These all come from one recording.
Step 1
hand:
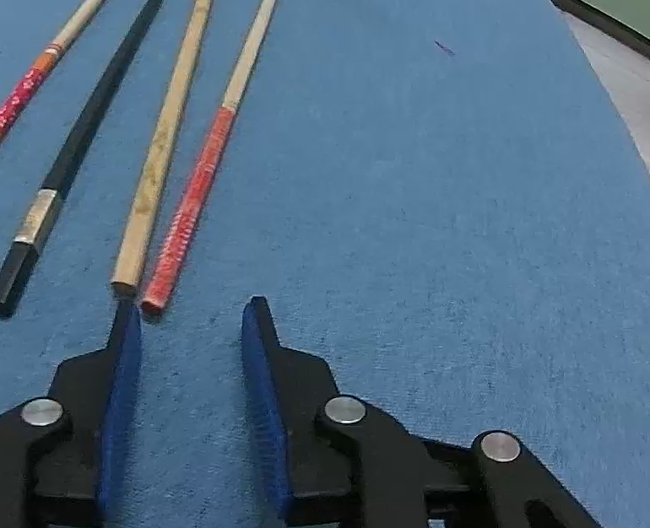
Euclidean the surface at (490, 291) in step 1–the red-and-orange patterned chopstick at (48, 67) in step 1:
0.178m
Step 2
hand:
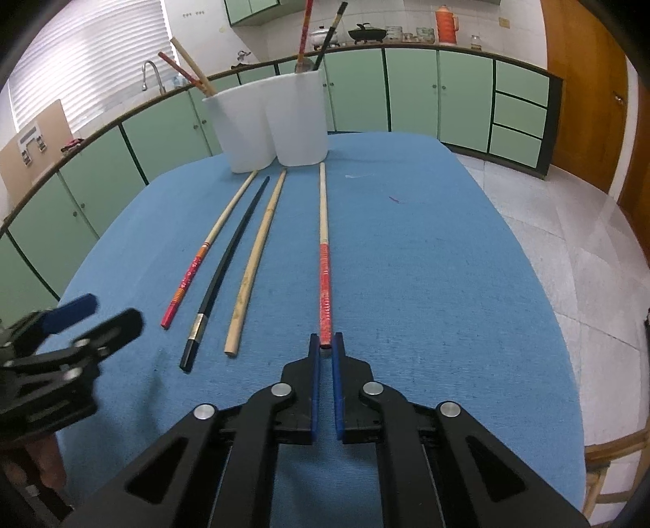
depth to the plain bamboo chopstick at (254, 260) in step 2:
0.181m
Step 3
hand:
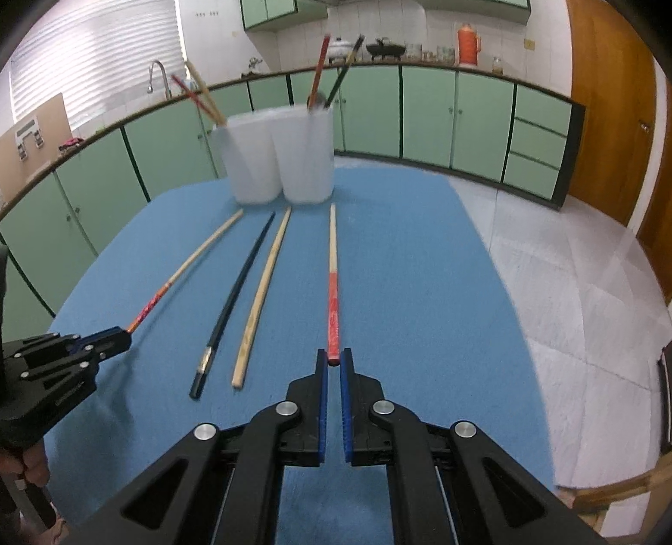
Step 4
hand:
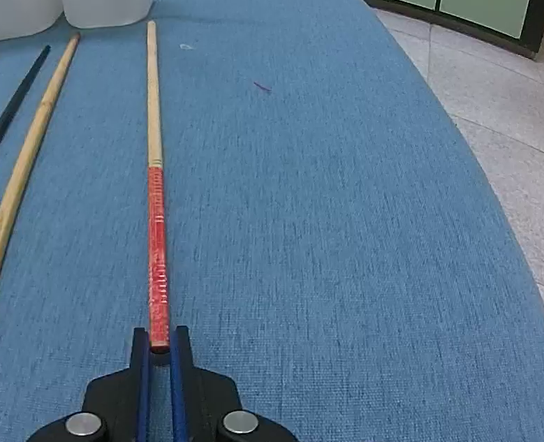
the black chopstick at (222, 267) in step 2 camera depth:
0.184m
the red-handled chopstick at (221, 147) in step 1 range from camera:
0.162m
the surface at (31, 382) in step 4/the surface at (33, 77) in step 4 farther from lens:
the surface at (33, 77) in step 4
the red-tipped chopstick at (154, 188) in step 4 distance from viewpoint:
0.163m
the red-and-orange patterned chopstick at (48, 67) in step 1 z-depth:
0.169m
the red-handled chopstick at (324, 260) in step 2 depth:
0.170m
